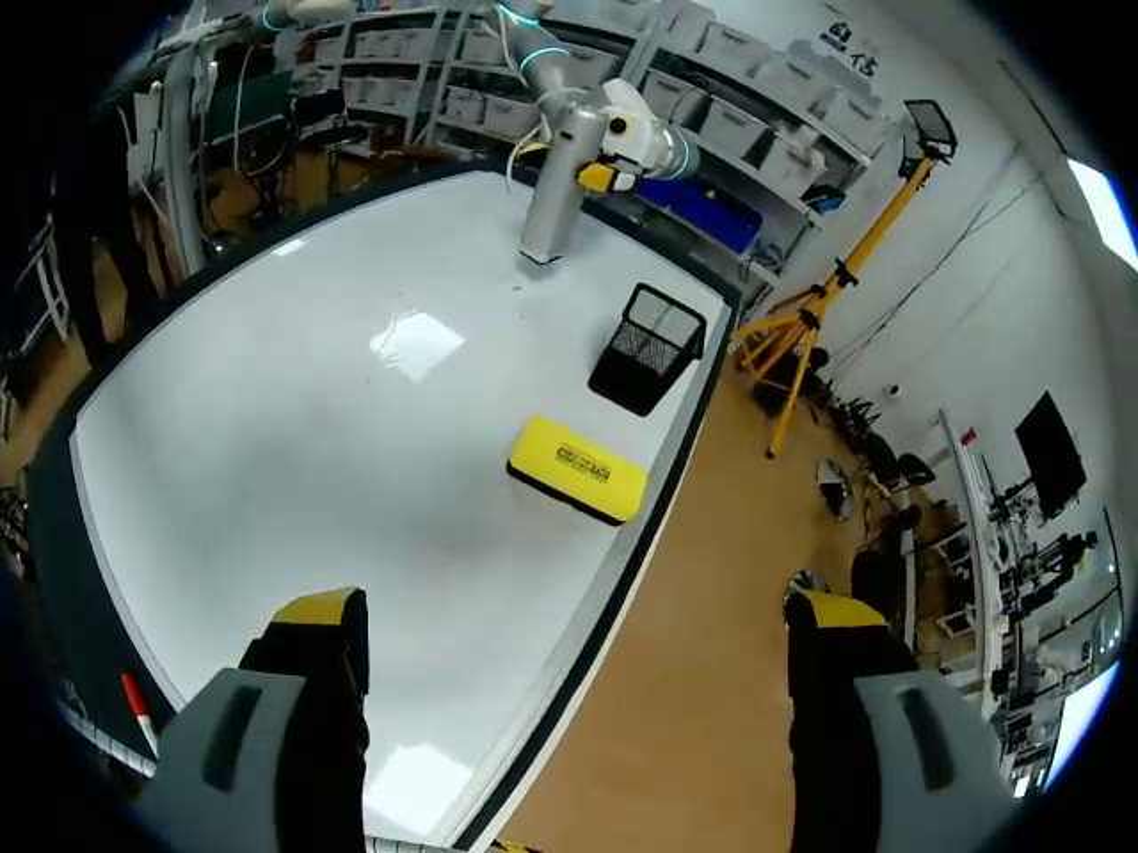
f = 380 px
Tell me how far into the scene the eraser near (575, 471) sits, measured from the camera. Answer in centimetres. Around 29.2 centimetres.
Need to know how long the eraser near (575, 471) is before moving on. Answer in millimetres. Around 108 millimetres.
